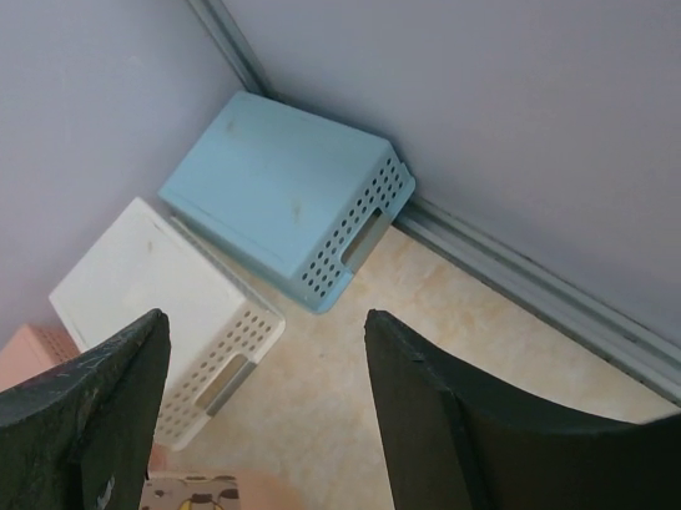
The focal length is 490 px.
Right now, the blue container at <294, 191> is 423 mm from the gripper tips.
